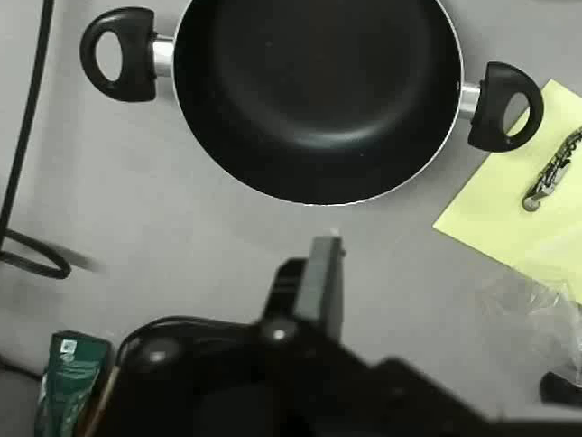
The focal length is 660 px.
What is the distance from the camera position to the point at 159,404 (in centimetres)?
9.9

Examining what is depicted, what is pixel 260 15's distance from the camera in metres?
0.63

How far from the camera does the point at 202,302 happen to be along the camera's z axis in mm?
856

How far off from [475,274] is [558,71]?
0.892 feet

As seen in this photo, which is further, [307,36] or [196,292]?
[196,292]

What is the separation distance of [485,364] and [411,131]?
0.40 metres

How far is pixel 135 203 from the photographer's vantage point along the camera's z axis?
2.546ft

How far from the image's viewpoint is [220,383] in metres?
0.11

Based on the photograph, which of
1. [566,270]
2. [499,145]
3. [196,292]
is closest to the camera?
[499,145]

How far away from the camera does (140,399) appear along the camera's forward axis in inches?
3.98

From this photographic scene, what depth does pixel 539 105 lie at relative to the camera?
0.55m

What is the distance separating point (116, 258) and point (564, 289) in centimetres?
53.0

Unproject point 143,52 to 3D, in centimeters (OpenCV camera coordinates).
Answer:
(-11.7, -13.5, 55.7)

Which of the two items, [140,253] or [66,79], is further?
[140,253]

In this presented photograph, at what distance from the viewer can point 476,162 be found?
69.7 centimetres

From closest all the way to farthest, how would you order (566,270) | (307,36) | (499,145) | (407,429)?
(407,429) < (499,145) < (307,36) < (566,270)

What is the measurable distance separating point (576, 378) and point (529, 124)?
392 millimetres

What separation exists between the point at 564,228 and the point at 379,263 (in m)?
0.22

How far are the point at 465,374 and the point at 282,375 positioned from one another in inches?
33.14

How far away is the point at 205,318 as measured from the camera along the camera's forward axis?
0.87 metres

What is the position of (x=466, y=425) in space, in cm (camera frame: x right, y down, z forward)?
(2.2, 2.6, 8.2)

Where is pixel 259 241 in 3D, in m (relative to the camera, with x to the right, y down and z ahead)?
(-0.035, 0.026, 0.790)
